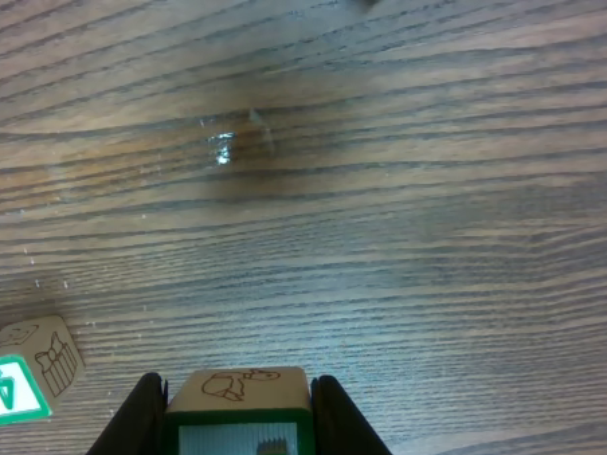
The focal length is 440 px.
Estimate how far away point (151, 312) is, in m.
0.187
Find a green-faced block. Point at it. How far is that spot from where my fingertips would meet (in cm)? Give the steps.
Where the fingertips would meet: pixel (254, 400), depth ≈ 9.5 cm
Green-faced block: pixel (238, 428), depth ≈ 7.6 cm
Ahead = object depth − fingertip depth = 7.6 − 9.5 = -1.9 cm
Right of the fingertips ≈ -0.3 cm
Down from the fingertips ≈ -0.2 cm
Total distance = √(ahead² + right² + down²) = √((-1.9)² + (-0.3)² + (-0.2)²) = 1.9 cm
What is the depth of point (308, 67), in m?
0.149
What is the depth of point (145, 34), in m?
0.150
